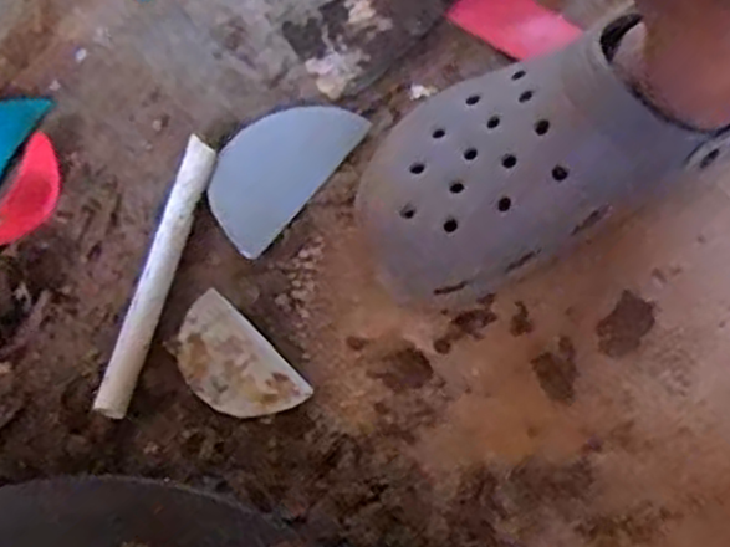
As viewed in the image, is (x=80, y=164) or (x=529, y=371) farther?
(x=80, y=164)

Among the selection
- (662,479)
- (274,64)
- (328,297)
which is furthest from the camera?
(274,64)

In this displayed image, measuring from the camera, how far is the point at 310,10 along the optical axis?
0.595m

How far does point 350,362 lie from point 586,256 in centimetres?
14.7

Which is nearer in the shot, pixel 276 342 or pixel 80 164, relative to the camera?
pixel 276 342

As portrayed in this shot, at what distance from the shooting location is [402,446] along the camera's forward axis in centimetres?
47.3

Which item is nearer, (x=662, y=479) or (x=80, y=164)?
(x=662, y=479)

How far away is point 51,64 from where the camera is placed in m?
0.593

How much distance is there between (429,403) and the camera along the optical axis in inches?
19.09

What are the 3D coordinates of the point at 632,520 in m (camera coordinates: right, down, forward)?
(0.139, 0.128, 0.456)

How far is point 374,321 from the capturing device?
504mm

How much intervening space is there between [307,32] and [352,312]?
0.191m

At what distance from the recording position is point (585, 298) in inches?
20.02

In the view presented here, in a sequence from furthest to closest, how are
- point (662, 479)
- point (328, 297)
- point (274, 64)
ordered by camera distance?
point (274, 64) > point (328, 297) > point (662, 479)

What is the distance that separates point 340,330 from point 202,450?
99mm

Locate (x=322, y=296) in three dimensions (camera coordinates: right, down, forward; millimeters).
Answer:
(-24, 14, 513)

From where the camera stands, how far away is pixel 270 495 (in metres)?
0.460

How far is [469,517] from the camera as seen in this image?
45.6 cm

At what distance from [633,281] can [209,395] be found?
24.5 centimetres

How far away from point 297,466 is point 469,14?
31.0 centimetres

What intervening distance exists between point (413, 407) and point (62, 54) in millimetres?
321

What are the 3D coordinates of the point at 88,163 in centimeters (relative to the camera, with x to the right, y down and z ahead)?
(-16.4, -6.4, 55.6)

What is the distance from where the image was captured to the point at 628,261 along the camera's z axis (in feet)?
1.686
